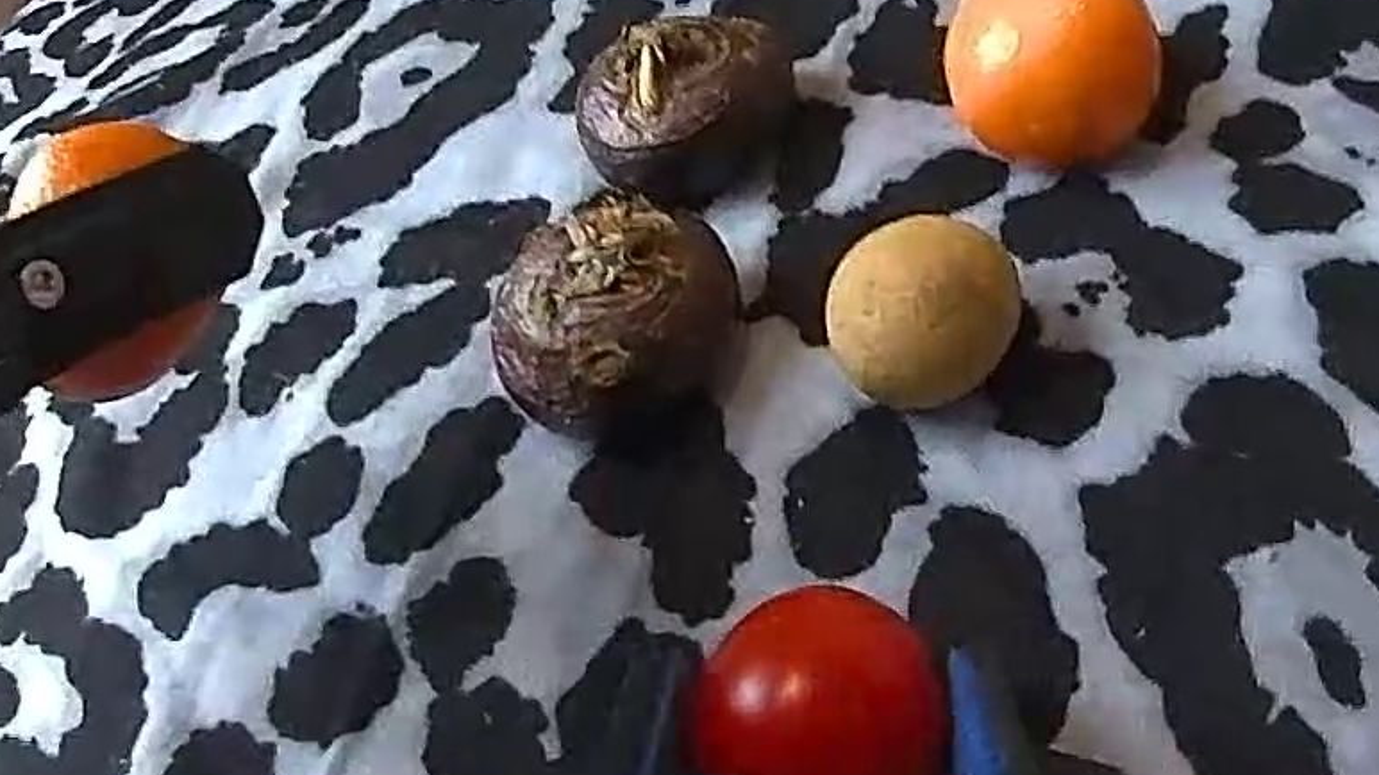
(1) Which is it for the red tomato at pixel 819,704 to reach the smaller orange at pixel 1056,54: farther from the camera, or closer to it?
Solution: farther
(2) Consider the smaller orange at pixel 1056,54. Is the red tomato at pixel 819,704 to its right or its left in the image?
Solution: left
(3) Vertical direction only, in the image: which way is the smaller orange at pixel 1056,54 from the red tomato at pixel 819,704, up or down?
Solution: up
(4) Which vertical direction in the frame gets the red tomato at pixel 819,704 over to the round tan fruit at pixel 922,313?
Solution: up
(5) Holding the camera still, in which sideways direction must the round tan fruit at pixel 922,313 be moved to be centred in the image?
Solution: left
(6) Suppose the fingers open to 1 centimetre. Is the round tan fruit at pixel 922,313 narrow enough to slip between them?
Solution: no
